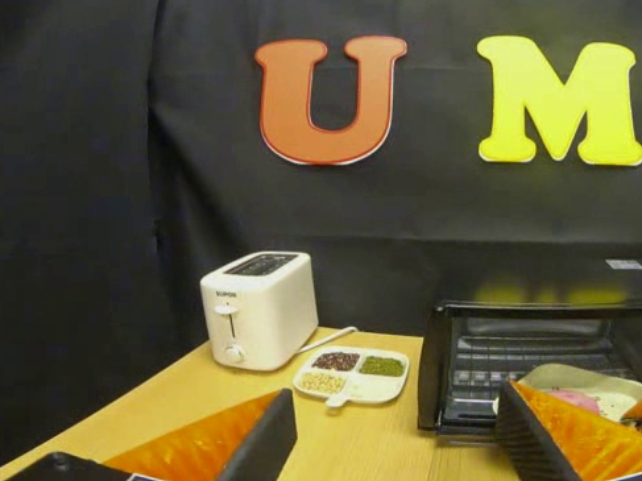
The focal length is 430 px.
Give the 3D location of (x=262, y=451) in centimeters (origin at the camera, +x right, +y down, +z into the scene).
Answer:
(-2.1, 7.3, 11.4)

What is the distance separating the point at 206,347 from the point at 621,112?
2.968ft

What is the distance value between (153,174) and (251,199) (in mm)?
226

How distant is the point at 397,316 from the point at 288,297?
28.4 cm

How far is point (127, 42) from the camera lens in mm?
702

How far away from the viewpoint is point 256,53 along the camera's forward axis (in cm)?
78.4

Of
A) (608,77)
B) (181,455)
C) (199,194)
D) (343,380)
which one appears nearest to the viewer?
(181,455)

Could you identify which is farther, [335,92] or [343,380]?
[335,92]

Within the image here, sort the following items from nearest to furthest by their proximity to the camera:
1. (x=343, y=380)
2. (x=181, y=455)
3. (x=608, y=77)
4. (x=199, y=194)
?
(x=181, y=455)
(x=343, y=380)
(x=608, y=77)
(x=199, y=194)

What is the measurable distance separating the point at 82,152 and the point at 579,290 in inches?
32.13

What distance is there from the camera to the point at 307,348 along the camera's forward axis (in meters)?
0.662

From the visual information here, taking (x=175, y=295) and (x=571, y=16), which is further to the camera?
(x=175, y=295)

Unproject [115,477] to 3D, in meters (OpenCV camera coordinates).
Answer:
(-0.052, 0.063, 0.076)

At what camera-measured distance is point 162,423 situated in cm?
45.3

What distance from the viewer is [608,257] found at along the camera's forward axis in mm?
661

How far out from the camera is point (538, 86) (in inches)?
26.39

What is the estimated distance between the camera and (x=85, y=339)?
711 millimetres

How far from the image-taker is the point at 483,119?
2.331ft

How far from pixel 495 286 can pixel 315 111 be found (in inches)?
21.21

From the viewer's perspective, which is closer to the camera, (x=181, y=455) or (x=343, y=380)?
(x=181, y=455)

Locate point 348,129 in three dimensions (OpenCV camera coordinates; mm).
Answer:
(49, -239, 778)

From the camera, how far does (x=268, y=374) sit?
0.588m

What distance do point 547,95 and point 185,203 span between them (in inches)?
30.75
